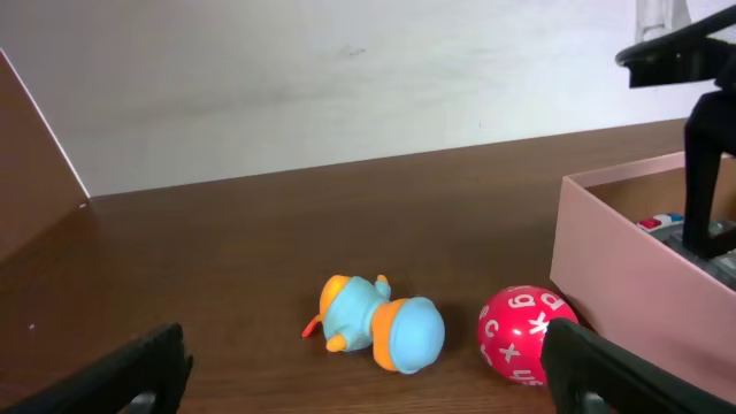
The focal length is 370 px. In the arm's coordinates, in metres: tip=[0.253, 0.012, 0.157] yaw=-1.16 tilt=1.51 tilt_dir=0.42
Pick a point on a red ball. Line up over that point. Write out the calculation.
Red ball: at (518, 312)
Going straight down, the gripper lands: below the image
Error right in the image ≈ 0.080 m
Error up in the image ≈ 0.108 m
Image right, in the arm's axes = (cos(yaw), sin(yaw)) = (cos(-1.16), sin(-1.16)) = (0.399, -0.917)
Image up, in the arm's axes = (-sin(yaw), cos(yaw)) = (0.917, 0.399)
Move = error right × image right + error up × image up = 0.080 × (0.399, -0.917) + 0.108 × (0.917, 0.399) = (0.131, -0.030) m
Target = tip + move = (0.253, 0.012) + (0.131, -0.030) = (0.384, -0.018) m
Length of the move = √(0.131² + (-0.030)²) = 0.134 m
Lined up already (within 0.02 m)? 0.134 ≥ 0.02, so no
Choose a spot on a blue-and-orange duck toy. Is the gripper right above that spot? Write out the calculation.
Blue-and-orange duck toy: at (363, 320)
Going straight down, the gripper lands: below the image
Error right in the image ≈ -0.024 m
Error up in the image ≈ 0.136 m
Image right, in the arm's axes = (cos(yaw), sin(yaw)) = (cos(-1.16), sin(-1.16)) = (0.399, -0.917)
Image up, in the arm's axes = (-sin(yaw), cos(yaw)) = (0.917, 0.399)
Move = error right × image right + error up × image up = -0.024 × (0.399, -0.917) + 0.136 × (0.917, 0.399) = (0.115, 0.076) m
Target = tip + move = (0.253, 0.012) + (0.115, 0.076) = (0.368, 0.088) m
Length of the move = √(0.115² + 0.076²) = 0.138 m
Lined up (within 0.02 m)? 0.138 ≥ 0.02, so no
